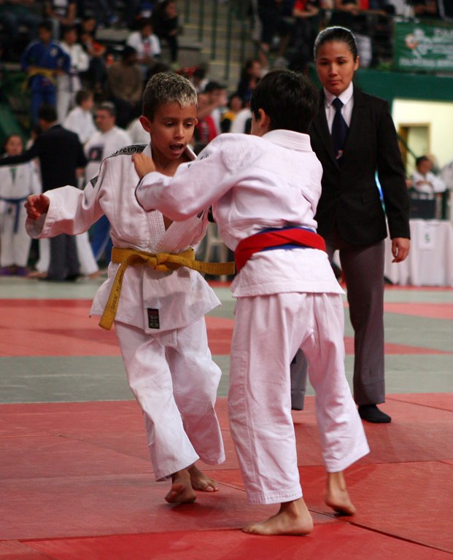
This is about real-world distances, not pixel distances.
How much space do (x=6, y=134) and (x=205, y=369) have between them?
13.9 metres

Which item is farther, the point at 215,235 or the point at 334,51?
the point at 215,235

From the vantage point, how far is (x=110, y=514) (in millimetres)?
3379

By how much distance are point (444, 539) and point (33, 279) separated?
11.4 meters

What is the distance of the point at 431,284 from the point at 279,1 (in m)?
8.19

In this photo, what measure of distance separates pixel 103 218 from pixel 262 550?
11111mm

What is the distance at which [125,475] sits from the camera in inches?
156

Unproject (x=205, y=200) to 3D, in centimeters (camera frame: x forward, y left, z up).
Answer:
(322, 7, 25)

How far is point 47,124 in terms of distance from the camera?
42.5ft

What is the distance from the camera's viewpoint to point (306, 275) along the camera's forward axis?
329cm

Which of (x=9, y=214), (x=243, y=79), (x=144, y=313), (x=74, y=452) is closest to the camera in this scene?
(x=144, y=313)

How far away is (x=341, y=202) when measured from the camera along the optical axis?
5.17 metres

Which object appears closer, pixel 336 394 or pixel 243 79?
pixel 336 394

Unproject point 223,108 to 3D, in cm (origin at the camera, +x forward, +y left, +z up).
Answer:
(1639, 5, 272)

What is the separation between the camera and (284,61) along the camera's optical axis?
20.6 metres

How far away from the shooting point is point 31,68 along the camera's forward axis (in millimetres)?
16297

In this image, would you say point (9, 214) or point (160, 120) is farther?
point (9, 214)

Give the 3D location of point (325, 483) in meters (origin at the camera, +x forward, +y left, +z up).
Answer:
(3.83, -0.37, -0.75)

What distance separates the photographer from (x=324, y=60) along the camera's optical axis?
519 centimetres

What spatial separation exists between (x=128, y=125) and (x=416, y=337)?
8280 mm

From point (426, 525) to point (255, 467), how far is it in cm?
60

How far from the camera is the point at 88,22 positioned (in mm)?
17984

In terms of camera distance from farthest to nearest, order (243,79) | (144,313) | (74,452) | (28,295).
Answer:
1. (243,79)
2. (28,295)
3. (74,452)
4. (144,313)
